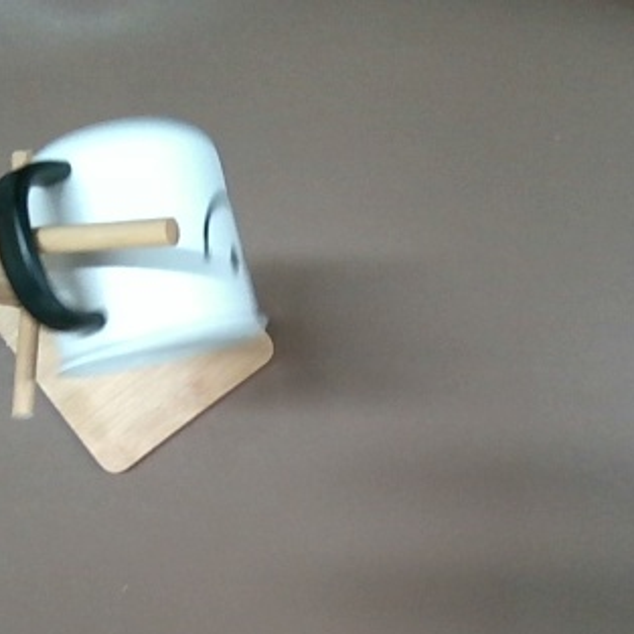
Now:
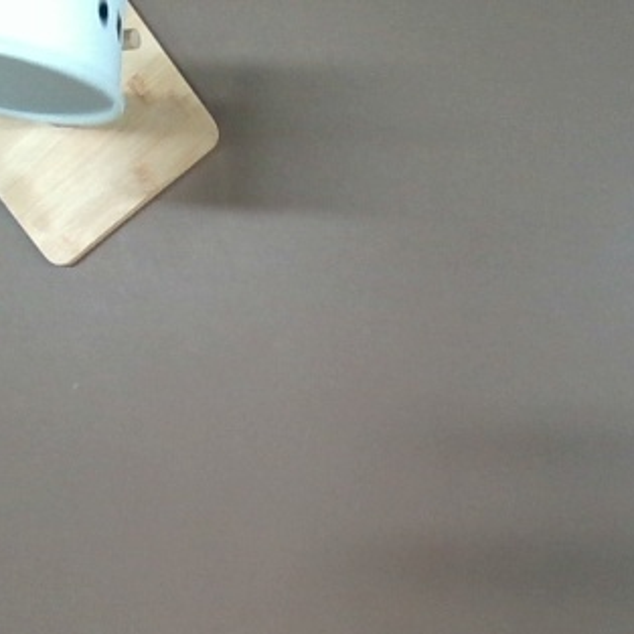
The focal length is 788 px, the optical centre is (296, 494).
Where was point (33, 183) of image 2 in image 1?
[91, 394]
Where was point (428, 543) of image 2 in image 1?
out of view
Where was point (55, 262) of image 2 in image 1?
[110, 470]
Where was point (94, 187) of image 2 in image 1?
[151, 398]
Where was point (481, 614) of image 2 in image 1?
out of view
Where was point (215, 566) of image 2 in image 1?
out of view
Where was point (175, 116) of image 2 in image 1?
hidden
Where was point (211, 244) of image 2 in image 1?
[265, 451]
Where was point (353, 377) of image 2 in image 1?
[404, 579]
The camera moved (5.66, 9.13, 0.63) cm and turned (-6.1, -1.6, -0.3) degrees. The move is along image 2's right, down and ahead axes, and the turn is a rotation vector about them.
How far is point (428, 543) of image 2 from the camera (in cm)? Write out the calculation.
Same point in image 1: out of view, so can't triangulate
Depth: about 63.0 cm
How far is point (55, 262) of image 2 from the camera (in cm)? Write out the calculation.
Same point in image 1: (110, 470)
Lens distortion: small
Corrected for the turn = (110, 470) rotated by (6.1, 1.6, 0.3) degrees = (132, 385)
Shift in y = 385 - 262 = 123 px
Pixels from centre = 385 - 494 = -109 px
Depth = (focal length * move down - pixels from centre * move ahead) / shift = (788 * 9.13 - (-109) * 0.63) / 123 = (7194.44 - (-68.67)) / 123 = 7263.11 / 123 = 59.0 cm
